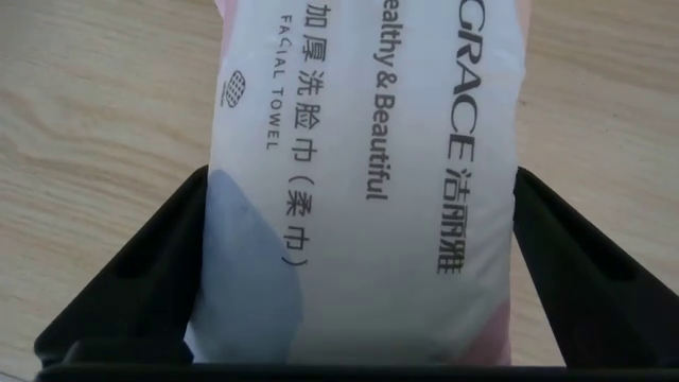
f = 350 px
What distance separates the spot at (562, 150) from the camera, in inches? ~8.1 inches
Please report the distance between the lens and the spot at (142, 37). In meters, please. ~0.206 meters
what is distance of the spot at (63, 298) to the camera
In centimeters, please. ~19.4 centimeters
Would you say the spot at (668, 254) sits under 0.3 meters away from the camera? yep
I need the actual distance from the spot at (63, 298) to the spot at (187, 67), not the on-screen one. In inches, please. ~5.9 inches
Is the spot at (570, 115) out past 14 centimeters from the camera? yep
